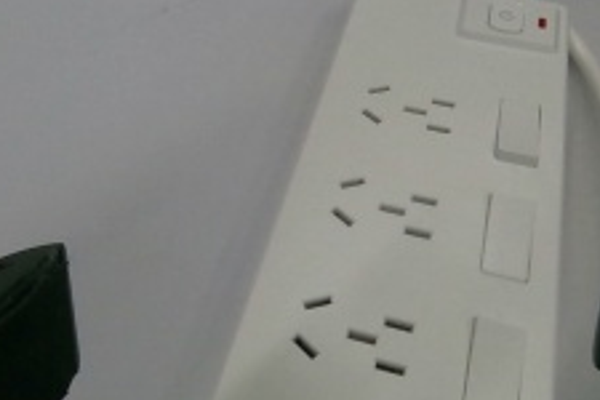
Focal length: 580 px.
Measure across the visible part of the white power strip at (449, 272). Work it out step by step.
Physical span ≈ 8.4 cm
Opposite edges: (269, 243), (556, 290)
Span in pixels = √((556 − 269)² + (290 − 243)²) = 291 px
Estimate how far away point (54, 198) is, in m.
0.216
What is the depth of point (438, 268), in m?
0.170
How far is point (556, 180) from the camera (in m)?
0.187
